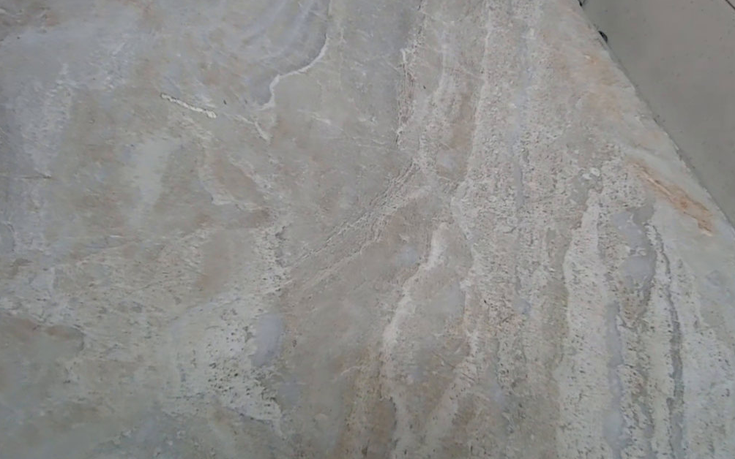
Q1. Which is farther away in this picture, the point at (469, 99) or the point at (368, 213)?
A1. point at (469, 99)

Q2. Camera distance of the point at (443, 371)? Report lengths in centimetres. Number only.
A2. 20.1

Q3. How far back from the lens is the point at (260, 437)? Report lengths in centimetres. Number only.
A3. 17.8

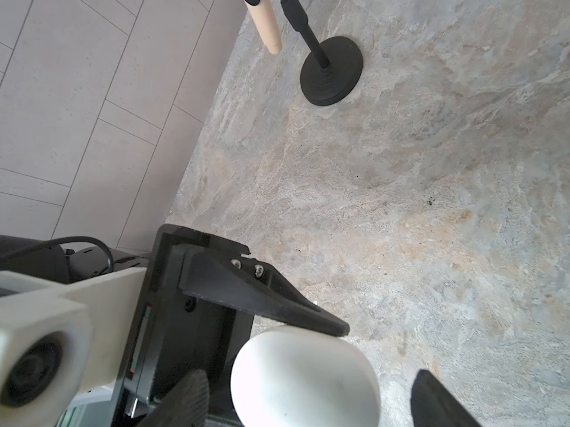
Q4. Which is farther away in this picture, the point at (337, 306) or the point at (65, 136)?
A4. point at (65, 136)

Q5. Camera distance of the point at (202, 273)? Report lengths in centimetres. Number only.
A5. 14.4

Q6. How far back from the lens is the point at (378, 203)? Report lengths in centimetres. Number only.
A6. 42.0

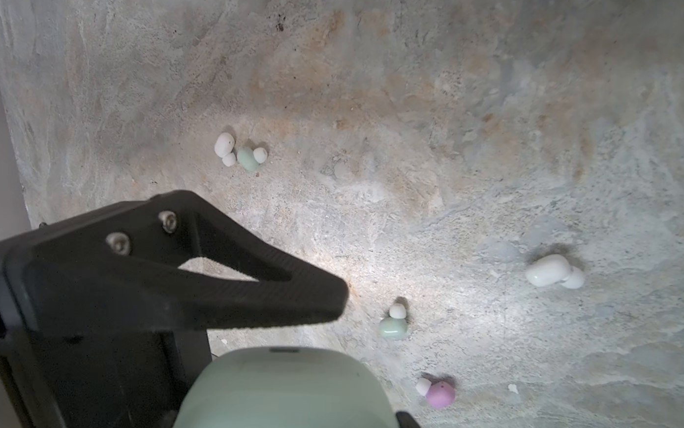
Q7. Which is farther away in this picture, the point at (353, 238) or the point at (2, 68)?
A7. point at (2, 68)

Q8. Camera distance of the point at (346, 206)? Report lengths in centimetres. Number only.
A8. 26.9

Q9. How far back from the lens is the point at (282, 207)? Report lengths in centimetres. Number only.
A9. 29.2

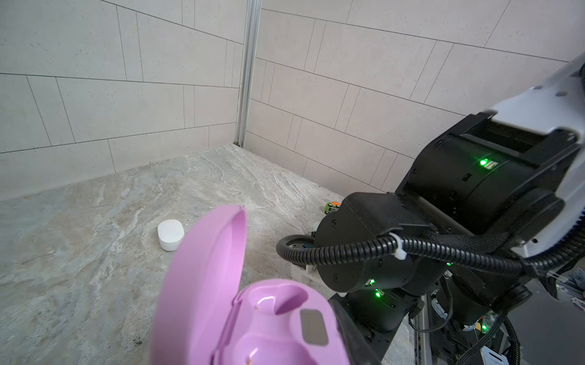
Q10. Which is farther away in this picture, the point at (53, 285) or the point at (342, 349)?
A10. point at (53, 285)

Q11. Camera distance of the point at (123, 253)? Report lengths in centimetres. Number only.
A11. 33.2

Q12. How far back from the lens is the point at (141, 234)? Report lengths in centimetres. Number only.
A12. 37.4

